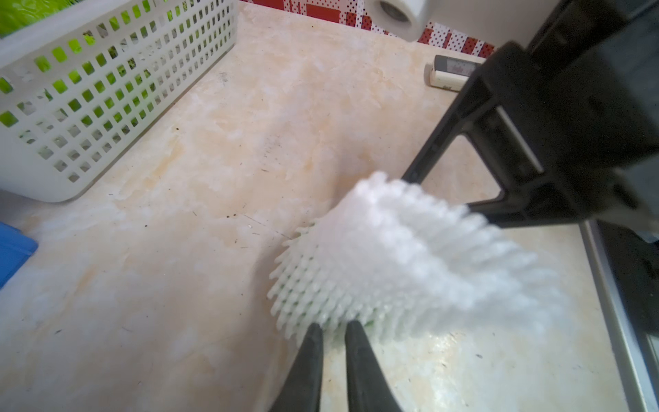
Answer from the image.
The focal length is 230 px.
[request] Fingertips: closer than 0.4 m to the white lattice basket at 88,86? Return a boolean.
[reply] True
